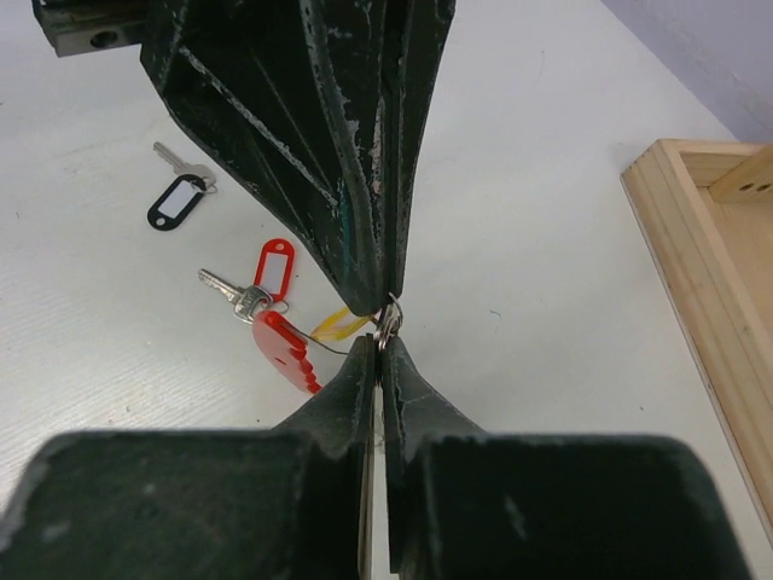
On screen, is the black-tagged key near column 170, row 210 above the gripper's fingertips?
Yes.
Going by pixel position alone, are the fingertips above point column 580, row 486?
Yes.
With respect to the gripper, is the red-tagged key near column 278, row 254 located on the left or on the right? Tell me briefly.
I'd say left.
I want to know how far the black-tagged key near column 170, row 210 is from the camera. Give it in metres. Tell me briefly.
The depth is 0.315 m.
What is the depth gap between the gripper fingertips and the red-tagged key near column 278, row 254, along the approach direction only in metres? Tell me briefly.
0.140 m or so.
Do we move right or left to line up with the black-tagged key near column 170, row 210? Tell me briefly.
Pretty sure it's left.
